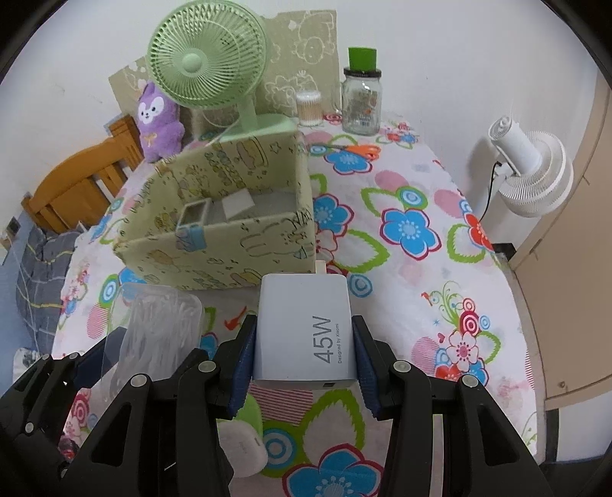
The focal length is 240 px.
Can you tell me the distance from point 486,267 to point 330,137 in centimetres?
36.4

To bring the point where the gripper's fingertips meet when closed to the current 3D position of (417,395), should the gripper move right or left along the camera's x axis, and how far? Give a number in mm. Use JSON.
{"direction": "right", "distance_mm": 35}

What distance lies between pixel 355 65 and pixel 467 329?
44.4 cm

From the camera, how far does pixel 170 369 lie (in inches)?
4.14

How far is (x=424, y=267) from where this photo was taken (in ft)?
0.792

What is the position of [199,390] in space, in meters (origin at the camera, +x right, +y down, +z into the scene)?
(-0.034, 0.041, 0.062)

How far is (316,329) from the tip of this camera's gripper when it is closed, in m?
0.028

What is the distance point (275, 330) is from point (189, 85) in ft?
1.277

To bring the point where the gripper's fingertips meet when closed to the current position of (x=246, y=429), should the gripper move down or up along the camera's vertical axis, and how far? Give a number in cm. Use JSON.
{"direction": "down", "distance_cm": 9.7}

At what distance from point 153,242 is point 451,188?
0.409 m

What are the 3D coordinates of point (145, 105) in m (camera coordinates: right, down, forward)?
(-0.375, -0.370, 0.369)

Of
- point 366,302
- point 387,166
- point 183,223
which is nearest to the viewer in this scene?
point 366,302

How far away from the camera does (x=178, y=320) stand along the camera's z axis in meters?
0.122

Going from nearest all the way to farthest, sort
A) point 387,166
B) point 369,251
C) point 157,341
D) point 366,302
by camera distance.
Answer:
1. point 157,341
2. point 366,302
3. point 369,251
4. point 387,166

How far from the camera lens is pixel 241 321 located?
0.748 ft

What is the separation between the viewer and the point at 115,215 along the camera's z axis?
1.221 ft

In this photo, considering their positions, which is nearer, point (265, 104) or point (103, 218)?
point (103, 218)

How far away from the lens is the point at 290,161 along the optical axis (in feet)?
0.916

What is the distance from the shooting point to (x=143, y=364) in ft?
0.334

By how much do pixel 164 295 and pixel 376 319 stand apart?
0.183 metres

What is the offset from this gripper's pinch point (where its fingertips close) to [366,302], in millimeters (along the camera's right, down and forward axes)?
(61, 3, 98)

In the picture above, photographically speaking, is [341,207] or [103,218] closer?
[341,207]

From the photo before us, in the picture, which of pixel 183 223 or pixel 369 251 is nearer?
pixel 369 251

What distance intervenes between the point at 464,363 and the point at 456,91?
654 mm

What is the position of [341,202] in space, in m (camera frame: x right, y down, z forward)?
(0.051, -0.081, 0.309)

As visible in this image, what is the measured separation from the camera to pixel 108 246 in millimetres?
322

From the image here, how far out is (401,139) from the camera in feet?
1.335
